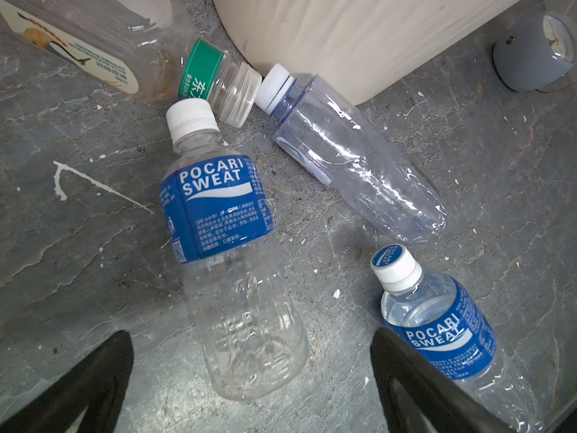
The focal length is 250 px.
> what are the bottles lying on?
a grey, scuffed floor
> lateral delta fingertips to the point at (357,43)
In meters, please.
right by 0.071
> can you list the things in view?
plastic bottles, a cream ribbed object, a grey round object, dark gripper fingers
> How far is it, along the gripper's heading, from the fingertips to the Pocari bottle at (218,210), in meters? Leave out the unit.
0.053
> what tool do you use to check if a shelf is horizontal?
a spirit level
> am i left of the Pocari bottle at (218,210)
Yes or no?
no
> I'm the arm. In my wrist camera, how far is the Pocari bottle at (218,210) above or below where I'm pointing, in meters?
up by 0.028
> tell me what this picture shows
several clear plastic bottles, some with blue labels, lie on a worn grey surface near a cream ribbed object, with two dark gripper fingers at the bottom edge.
